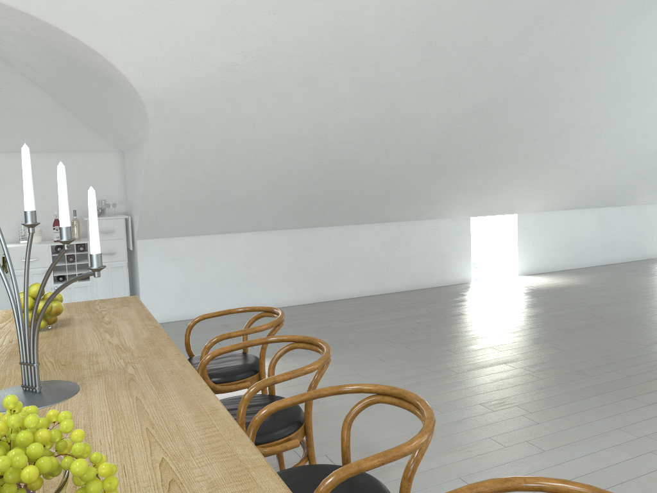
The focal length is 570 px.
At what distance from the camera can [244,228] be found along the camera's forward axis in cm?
637

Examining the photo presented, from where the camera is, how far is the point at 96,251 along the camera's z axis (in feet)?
5.03

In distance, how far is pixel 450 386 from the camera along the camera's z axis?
12.7 feet

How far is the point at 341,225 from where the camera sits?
6.97 m

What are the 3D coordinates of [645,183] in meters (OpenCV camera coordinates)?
(4.80, -0.69, 8.60)

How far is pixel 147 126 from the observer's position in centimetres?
465

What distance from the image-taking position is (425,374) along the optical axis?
13.6ft

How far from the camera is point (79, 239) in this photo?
609 centimetres

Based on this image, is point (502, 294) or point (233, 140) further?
point (502, 294)

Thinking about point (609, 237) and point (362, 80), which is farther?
point (609, 237)

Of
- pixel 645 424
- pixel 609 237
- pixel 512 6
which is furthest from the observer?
pixel 609 237

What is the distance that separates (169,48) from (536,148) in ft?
14.8

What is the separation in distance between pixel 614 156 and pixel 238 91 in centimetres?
540

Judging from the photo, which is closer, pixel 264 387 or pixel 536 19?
pixel 264 387

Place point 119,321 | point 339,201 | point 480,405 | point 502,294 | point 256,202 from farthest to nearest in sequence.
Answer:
point 502,294, point 339,201, point 256,202, point 480,405, point 119,321

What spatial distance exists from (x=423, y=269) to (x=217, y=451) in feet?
21.0

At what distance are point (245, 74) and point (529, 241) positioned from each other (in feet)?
17.8

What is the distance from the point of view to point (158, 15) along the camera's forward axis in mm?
3780

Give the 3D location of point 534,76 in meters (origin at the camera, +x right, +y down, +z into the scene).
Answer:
(2.01, -1.49, 5.54)

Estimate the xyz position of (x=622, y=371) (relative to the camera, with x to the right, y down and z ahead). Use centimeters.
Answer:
(209, 101, 405)

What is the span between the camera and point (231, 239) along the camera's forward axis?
6386 millimetres

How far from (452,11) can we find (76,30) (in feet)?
9.14

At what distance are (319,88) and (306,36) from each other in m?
0.59
